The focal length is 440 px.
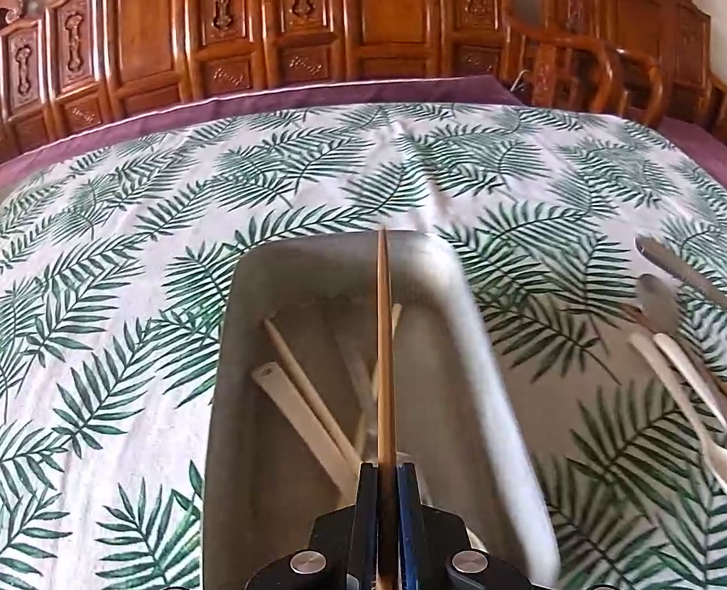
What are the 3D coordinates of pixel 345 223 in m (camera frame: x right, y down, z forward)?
(-0.015, -0.060, 0.361)

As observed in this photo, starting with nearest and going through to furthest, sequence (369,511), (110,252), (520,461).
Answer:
1. (369,511)
2. (520,461)
3. (110,252)

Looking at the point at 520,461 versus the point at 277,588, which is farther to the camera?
the point at 520,461

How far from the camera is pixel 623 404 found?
0.223 meters

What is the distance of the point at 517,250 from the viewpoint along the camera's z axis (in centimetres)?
33.1

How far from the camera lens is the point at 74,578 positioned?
0.151 meters

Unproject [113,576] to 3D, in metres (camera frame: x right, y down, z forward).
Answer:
(-0.127, 0.130, 0.155)

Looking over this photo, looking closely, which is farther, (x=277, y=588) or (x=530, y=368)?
(x=530, y=368)

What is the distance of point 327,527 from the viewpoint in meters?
0.090

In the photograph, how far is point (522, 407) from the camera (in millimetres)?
225

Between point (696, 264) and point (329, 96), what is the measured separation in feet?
2.987

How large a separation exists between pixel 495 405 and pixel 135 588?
0.630 ft

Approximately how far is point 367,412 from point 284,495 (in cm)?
6.2

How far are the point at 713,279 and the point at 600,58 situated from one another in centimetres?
57.3

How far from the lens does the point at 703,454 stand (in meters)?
0.191

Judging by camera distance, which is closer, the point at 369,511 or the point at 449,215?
the point at 369,511

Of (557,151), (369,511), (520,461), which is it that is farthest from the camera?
(557,151)

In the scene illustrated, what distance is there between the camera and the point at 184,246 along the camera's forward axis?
350mm

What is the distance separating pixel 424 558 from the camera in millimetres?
72

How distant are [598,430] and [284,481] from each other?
0.568 ft

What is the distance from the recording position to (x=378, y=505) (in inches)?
3.94

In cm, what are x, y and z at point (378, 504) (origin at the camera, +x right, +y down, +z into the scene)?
(0.3, 5.2, 10.0)

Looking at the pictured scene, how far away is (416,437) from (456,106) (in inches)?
21.05
